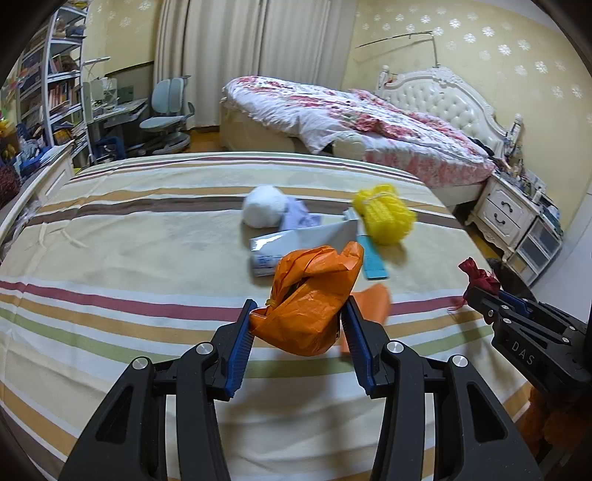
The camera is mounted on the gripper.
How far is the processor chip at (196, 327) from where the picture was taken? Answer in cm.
The camera can't see the processor chip from here.
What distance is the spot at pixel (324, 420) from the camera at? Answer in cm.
about 10.8 cm
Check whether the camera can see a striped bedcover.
yes
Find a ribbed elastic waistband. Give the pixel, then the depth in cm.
There isn't a ribbed elastic waistband in this view.
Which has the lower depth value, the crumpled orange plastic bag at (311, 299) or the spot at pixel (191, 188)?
the crumpled orange plastic bag at (311, 299)
